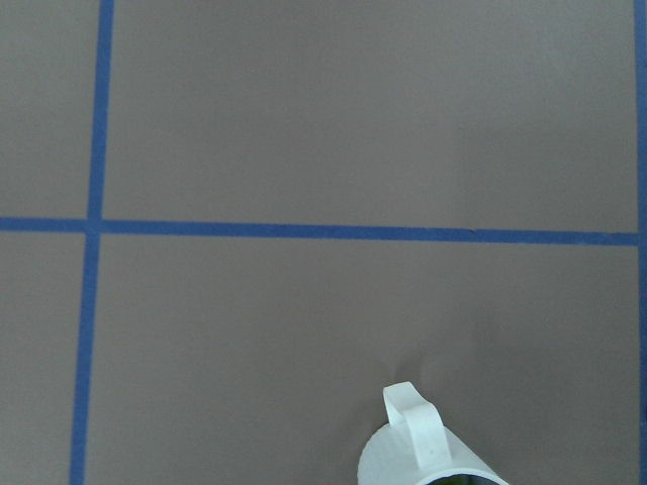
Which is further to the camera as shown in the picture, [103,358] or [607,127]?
[607,127]

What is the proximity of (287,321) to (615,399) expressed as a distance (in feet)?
0.83

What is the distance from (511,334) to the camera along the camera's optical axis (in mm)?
350

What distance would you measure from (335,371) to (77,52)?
0.30 m

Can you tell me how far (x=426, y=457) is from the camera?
267mm

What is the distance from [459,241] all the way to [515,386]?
0.375 feet

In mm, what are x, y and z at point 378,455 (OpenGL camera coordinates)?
(36, -137, -307)

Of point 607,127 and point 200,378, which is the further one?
point 607,127

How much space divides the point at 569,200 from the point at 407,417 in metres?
0.21

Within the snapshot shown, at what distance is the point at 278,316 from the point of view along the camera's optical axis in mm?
341

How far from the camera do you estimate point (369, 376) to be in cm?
34.2

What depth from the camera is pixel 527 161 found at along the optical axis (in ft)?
1.17

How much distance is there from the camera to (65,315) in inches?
13.08

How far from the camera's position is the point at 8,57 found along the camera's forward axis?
0.34m

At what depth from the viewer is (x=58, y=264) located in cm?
33.4

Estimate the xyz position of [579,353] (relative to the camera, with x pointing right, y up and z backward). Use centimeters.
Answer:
(19.1, -8.1, -35.1)

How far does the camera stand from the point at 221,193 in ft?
1.13

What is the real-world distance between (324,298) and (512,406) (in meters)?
0.16

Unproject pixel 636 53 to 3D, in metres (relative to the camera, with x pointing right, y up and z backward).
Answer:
(0.245, 0.151, -0.367)

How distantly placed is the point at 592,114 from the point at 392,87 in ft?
0.52
